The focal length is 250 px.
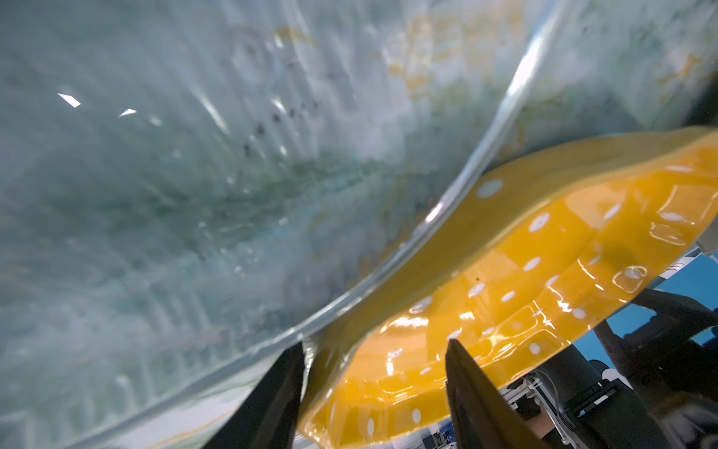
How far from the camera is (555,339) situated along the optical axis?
0.158 metres

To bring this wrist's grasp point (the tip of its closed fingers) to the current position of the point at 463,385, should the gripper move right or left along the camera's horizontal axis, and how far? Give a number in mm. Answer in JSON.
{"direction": "right", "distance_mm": 28}

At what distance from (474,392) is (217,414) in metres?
0.108

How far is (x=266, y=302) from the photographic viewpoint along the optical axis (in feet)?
0.246

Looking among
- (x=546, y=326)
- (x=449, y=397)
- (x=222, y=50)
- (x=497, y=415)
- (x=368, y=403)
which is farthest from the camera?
(x=546, y=326)

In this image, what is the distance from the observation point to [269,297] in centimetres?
7.4

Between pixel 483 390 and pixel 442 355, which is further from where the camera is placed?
pixel 442 355

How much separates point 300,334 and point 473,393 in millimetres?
59

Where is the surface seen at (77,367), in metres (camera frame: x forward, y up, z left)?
(0.062, -0.036, 0.073)

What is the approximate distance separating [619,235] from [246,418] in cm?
16.8

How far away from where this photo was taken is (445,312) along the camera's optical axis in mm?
117

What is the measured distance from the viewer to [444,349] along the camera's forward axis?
0.453 feet

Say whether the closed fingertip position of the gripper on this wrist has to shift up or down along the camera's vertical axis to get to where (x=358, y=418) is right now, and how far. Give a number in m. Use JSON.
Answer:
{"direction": "down", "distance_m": 0.048}

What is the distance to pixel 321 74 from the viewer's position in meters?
0.044

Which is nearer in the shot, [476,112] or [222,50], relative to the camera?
[222,50]

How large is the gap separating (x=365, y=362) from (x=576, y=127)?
0.118 meters

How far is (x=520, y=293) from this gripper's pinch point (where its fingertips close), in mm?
87

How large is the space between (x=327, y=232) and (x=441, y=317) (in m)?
0.079

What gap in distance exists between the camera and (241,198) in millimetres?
52

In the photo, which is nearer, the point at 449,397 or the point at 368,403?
the point at 449,397

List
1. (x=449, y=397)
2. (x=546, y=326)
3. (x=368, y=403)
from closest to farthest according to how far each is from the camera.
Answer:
1. (x=449, y=397)
2. (x=368, y=403)
3. (x=546, y=326)

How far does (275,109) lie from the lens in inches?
1.73

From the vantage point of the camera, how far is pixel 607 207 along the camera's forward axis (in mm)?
106

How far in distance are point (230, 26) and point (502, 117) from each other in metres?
0.063

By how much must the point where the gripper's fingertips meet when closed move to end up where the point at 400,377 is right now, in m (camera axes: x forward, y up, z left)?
(0.044, -0.036, -0.015)

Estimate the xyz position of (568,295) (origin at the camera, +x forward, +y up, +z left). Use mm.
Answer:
(146, -48, -113)

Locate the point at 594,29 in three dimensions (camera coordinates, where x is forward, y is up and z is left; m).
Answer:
(0.062, 0.041, -0.054)
